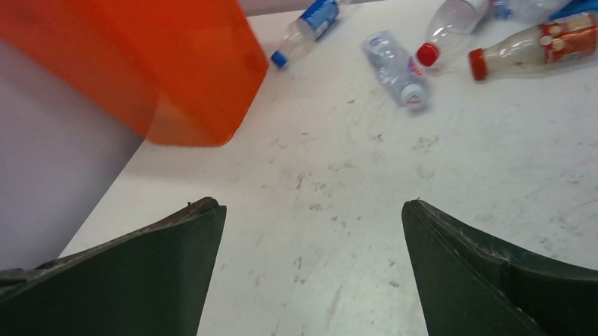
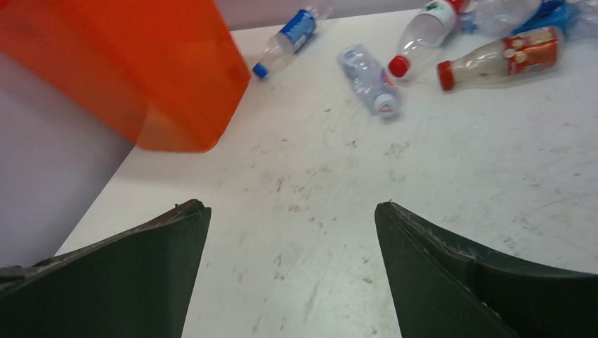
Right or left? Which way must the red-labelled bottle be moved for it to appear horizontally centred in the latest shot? left
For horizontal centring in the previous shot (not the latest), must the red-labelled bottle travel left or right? left
